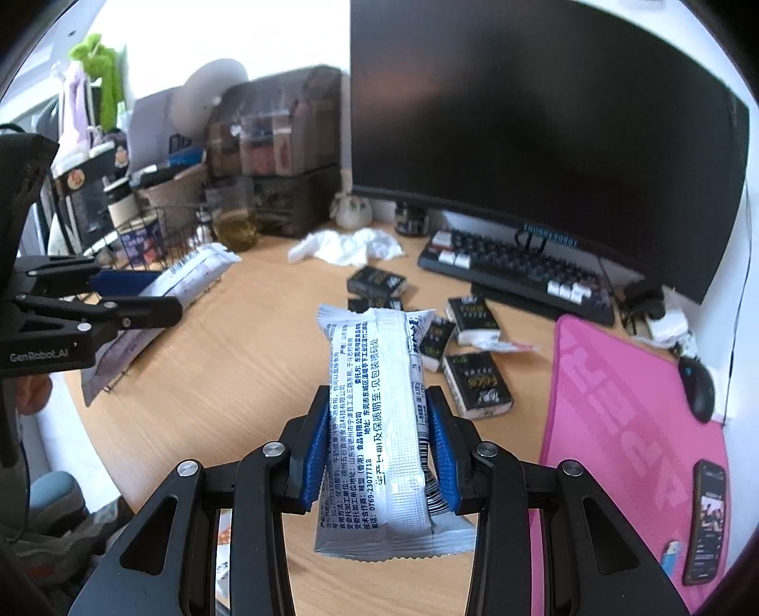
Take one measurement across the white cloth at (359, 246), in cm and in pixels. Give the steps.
True size ≈ 17.5 cm
Opposite edges: (290, 250), (400, 245)
Apparent size = sqrt((400 - 290)^2 + (250 - 245)^2) = 110 px
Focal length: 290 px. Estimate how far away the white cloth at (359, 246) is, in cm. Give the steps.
Distance from the camera = focal length * true size / apparent size = 290 * 17.5 / 110 = 46.1 cm
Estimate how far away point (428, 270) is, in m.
0.417
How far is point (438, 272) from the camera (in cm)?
40.8
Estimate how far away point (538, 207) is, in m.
0.287
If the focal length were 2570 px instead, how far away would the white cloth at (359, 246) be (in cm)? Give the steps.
Distance from the camera = focal length * true size / apparent size = 2570 * 17.5 / 110 = 408.9 cm
